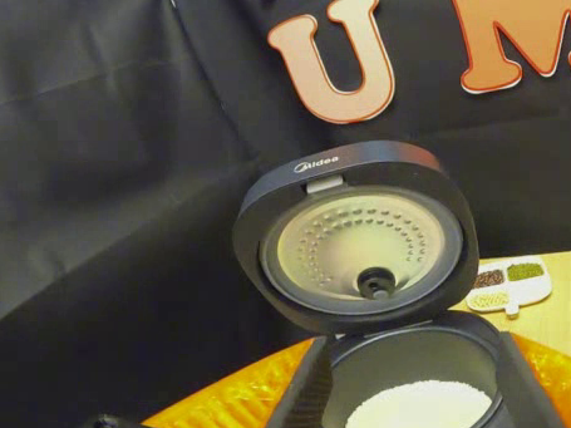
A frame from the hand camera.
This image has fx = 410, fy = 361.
Prompt: distance from camera to the rice cooker lid near (358, 236)? I need it in cm. No need to be exact. Reply in plain English. Write missing for anything that's not in the picture.
Response: From where the picture was taken, the rice cooker lid near (358, 236) is about 38 centimeters away.

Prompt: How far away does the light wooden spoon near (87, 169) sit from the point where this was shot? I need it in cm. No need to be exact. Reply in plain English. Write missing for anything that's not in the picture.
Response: missing

